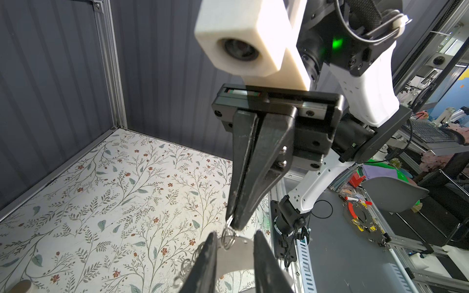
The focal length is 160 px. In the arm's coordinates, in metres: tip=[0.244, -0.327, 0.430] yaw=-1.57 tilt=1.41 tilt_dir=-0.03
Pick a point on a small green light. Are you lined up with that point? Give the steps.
Small green light: pixel (337, 42)
Going straight down, the gripper lands: below the picture
Error right in the picture ~ 0.096 m
Error up in the picture ~ 0.165 m
Picture right, in the arm's axes = (cos(yaw), sin(yaw)) = (cos(-1.57), sin(-1.57)) = (0.001, -1.000)
Picture up, in the arm's axes = (-sin(yaw), cos(yaw)) = (1.000, 0.001)
Move = error right * picture right + error up * picture up = 0.096 * (0.001, -1.000) + 0.165 * (1.000, 0.001) = (0.165, -0.096) m
New position = tip + move = (0.244, -0.327) + (0.165, -0.096) = (0.409, -0.423) m
Length of the move = sqrt(0.165**2 + (-0.096)**2) = 0.191 m
Lined up (within 0.02 m)? 0.191 >= 0.02, so no
